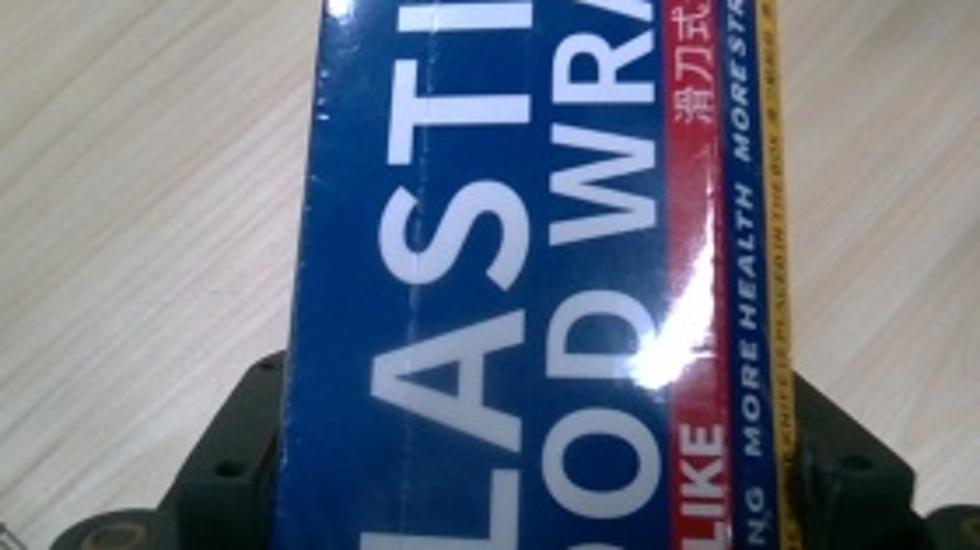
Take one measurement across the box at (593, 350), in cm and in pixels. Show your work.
True size ~ 4.9 cm
Endpoints: (288, 350), (789, 350)
Apparent size = 789 - 288 = 501 px
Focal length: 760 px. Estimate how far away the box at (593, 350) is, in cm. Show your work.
Distance = focal length * true size / apparent size = 760 * 4.9 / 501 = 7.4 cm
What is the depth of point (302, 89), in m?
0.264
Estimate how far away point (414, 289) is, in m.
0.076
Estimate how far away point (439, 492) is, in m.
0.072
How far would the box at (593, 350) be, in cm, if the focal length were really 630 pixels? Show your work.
Distance = focal length * true size / apparent size = 630 * 4.9 / 501 = 6.2 cm
